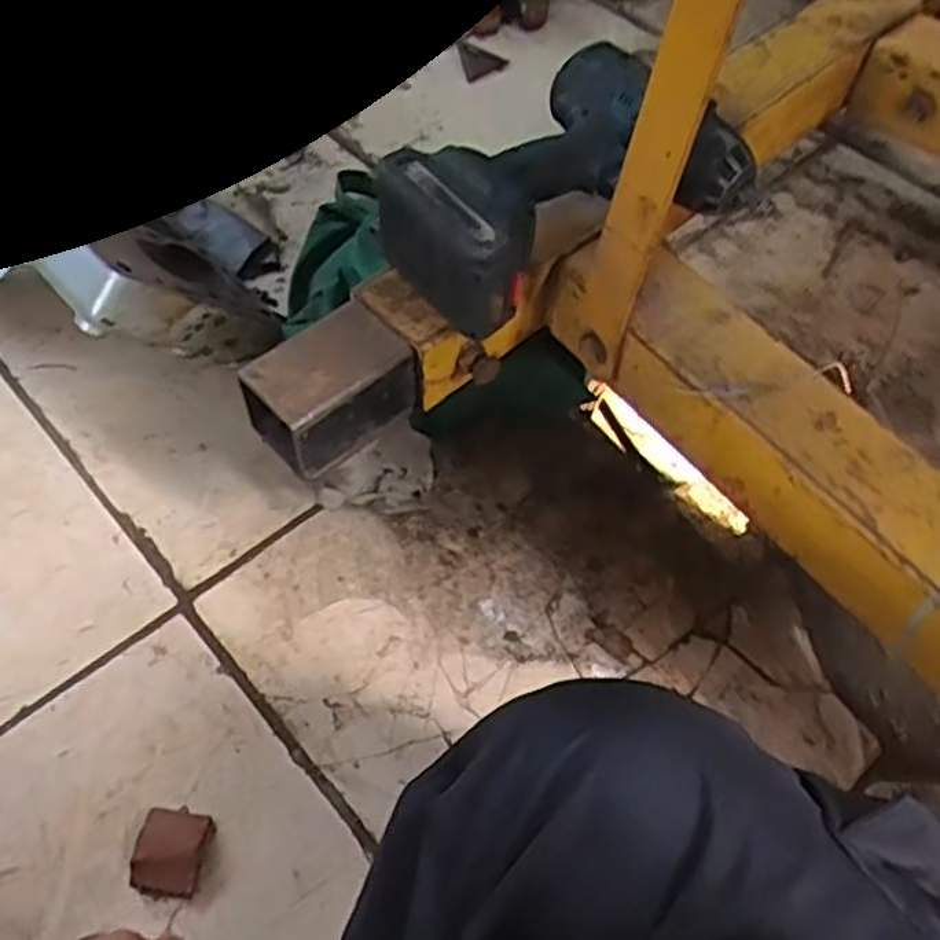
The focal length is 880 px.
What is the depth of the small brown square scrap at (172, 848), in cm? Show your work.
Edges: (185, 807), (154, 897)
True size parallel to the image plane ≈ 5.7 cm
Apparent size = √((185 − 154)² + (897 − 807)²) = 95 px
Distance from the camera = focal length × true size ÷ apparent size = 880 × 5.7 ÷ 95 = 52.8 cm
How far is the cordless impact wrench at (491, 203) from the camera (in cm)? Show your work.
Edges: (401, 275), (713, 106)
True size parallel to the image plane ≈ 23.1 cm
Apparent size = √((713 − 401)² + (275 − 106)²) = 355 px
Distance from the camera = focal length × true size ÷ apparent size = 880 × 23.1 ÷ 355 = 57.3 cm
